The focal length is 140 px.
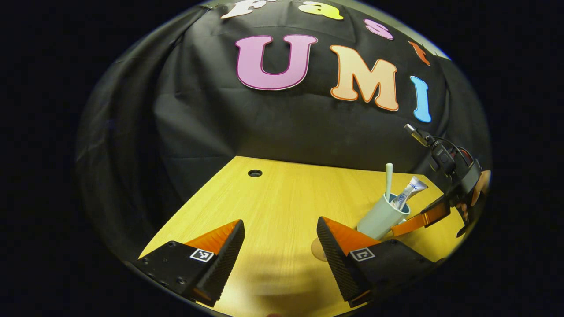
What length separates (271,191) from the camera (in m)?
0.401

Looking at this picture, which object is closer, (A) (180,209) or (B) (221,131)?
(A) (180,209)

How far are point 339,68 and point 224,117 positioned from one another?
0.508m

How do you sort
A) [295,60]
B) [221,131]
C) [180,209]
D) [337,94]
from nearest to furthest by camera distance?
[180,209] < [295,60] < [337,94] < [221,131]

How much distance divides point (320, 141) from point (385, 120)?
13.02 inches

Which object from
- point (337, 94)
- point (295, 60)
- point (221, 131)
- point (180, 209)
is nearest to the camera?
point (180, 209)

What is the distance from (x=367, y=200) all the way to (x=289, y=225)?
278 millimetres

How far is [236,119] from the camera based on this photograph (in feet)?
1.731

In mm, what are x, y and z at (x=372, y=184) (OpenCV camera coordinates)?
(362, 107, 476)

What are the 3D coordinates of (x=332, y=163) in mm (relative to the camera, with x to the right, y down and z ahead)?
(231, 10, 607)

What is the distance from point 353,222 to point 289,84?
0.539 meters

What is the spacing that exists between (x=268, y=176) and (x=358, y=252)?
42.9cm

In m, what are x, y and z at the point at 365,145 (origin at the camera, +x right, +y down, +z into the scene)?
(0.373, -0.081, 0.546)

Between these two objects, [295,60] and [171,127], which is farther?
[171,127]

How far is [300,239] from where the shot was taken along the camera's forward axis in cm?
24.3

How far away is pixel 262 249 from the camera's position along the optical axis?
0.216 meters

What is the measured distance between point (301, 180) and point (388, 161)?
48.7cm

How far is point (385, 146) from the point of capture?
53.1 cm

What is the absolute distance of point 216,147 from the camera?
0.586m

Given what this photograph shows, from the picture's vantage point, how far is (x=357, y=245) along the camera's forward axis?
7.9 centimetres

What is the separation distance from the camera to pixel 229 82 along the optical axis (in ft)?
1.450

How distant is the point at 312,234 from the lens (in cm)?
25.6

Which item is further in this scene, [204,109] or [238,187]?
[204,109]
